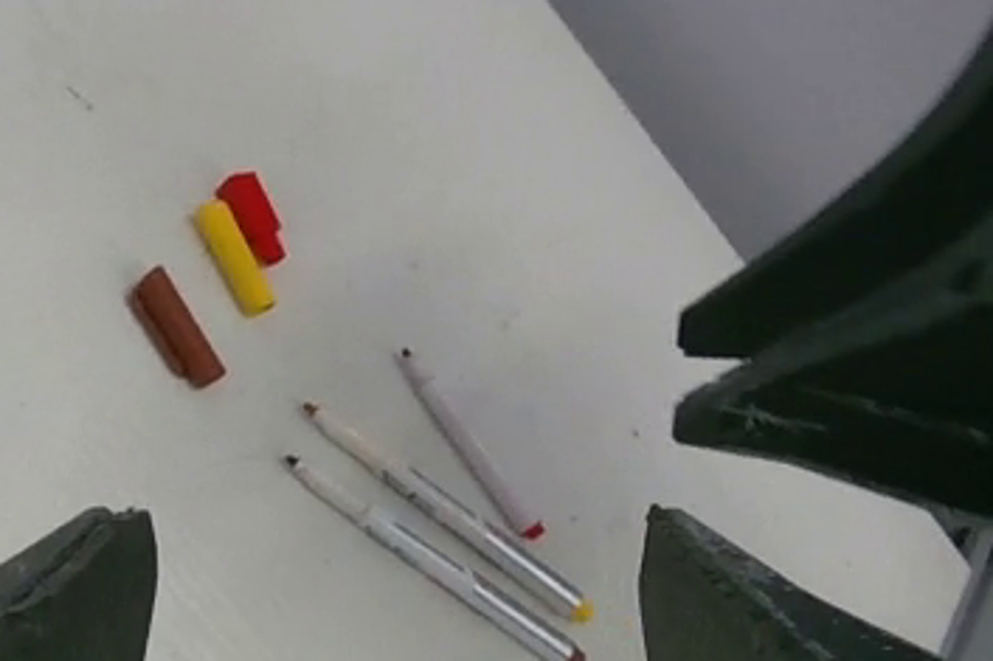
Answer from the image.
How big is the sideways gap from the hand to the pen seen at (524, 628), and which way?
right 0.045 meters
left or right to line up w/ the yellow cap seen at (218, 229)?
left
Estimate the distance between the camera and the yellow cap seen at (218, 229).
0.382 meters
